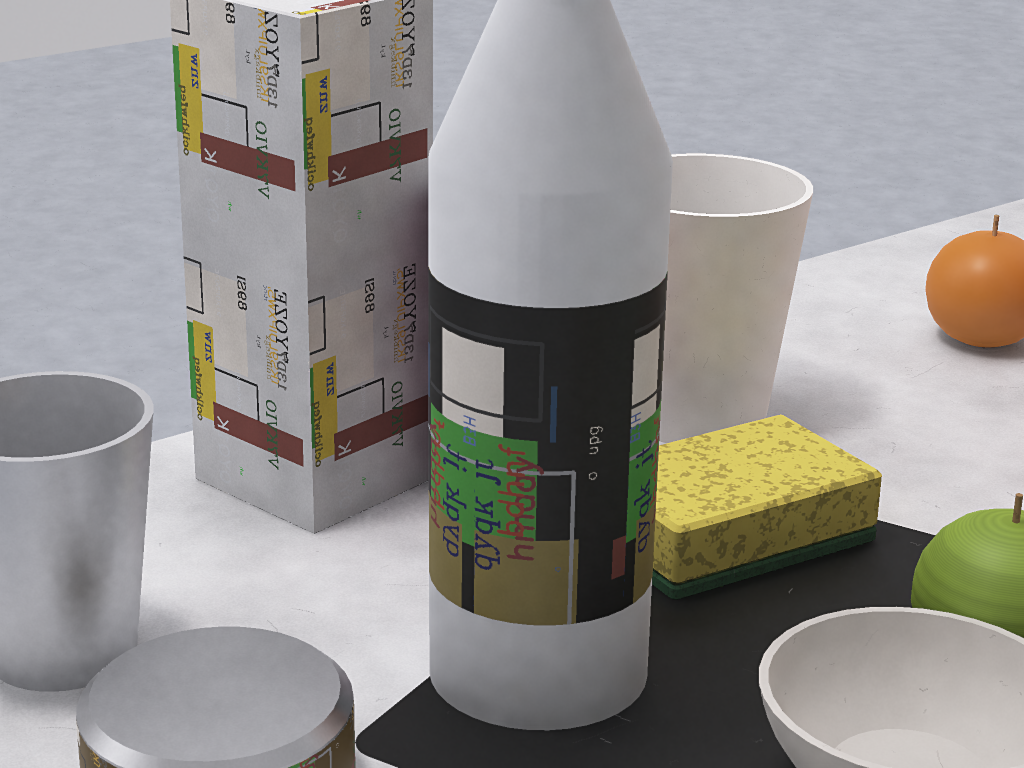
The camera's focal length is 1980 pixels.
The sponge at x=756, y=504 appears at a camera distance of 74.1 centimetres.
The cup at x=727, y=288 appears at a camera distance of 82.0 centimetres.
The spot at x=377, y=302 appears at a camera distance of 76.9 centimetres.
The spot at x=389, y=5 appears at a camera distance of 72.9 centimetres.
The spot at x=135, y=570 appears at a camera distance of 67.4 centimetres.
